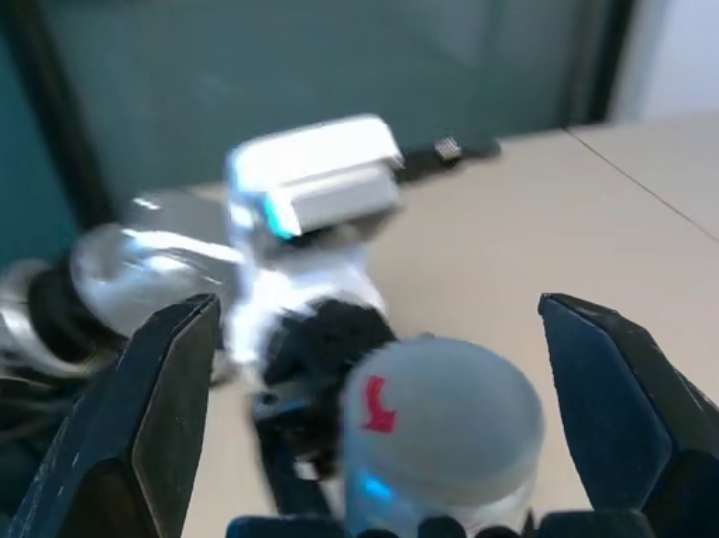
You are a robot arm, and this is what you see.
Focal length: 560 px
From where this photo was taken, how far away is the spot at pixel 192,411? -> 9.9 cm
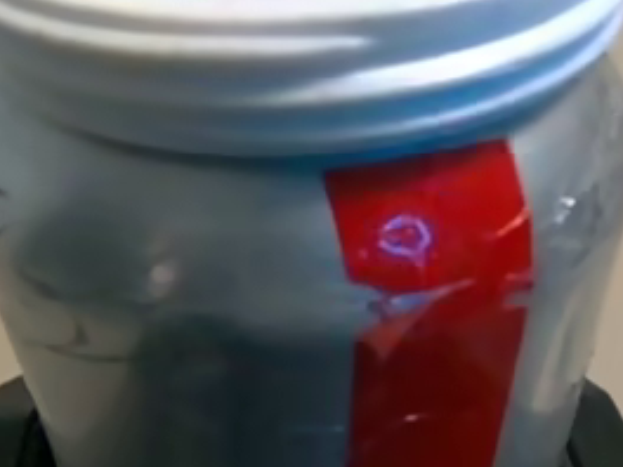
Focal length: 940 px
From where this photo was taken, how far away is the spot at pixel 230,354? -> 6.5 cm
